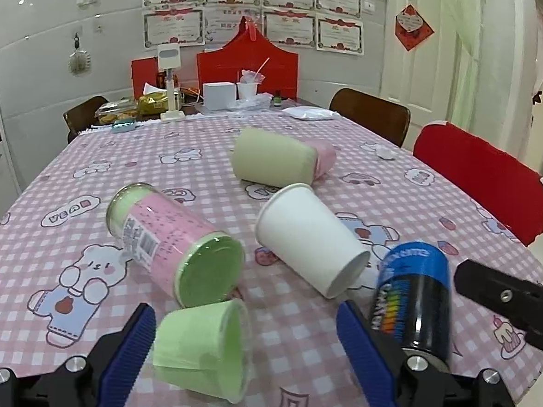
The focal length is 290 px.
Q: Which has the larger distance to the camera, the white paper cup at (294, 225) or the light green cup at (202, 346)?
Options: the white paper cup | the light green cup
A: the white paper cup
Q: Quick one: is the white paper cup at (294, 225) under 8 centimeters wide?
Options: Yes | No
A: Yes
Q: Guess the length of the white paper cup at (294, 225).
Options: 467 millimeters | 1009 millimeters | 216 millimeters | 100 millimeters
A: 100 millimeters
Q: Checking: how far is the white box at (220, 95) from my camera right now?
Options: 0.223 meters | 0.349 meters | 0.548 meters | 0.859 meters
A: 0.859 meters
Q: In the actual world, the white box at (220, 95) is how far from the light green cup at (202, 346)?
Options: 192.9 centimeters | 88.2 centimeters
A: 88.2 centimeters
